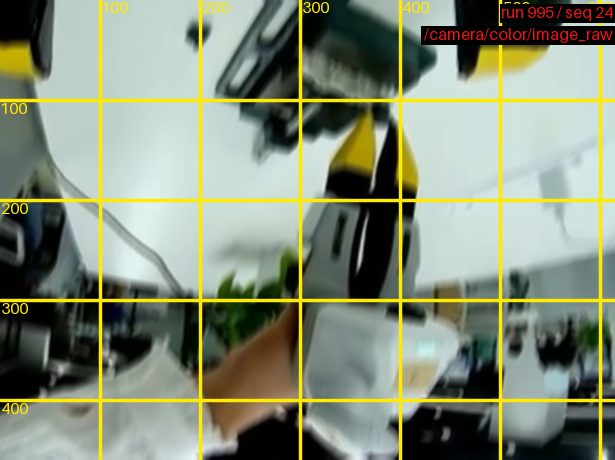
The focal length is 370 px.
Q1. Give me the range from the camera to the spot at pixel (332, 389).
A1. Around 15.5 cm.

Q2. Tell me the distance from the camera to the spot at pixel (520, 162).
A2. Roughly 40.7 cm.

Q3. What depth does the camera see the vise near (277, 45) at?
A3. Estimated at 25.5 cm.

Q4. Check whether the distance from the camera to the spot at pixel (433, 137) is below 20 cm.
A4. no

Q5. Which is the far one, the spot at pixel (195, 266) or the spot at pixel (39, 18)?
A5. The spot at pixel (195, 266) sits farther back.

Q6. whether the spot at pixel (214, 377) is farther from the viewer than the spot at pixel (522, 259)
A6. no

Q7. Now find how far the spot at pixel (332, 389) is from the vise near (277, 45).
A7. Roughly 23.8 cm in a straight line.

